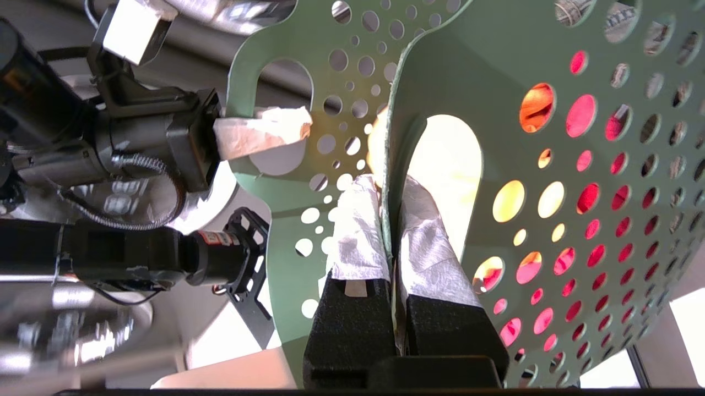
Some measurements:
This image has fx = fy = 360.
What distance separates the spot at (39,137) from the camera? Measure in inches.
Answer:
9.9 in.
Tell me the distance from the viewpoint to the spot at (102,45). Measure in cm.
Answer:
24.2 cm.
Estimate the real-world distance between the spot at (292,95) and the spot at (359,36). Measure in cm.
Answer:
70.6 cm.
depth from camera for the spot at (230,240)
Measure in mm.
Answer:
607 mm.
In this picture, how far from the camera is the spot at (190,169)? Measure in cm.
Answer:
26.1 cm.
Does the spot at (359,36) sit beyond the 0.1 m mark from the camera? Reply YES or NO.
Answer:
YES.
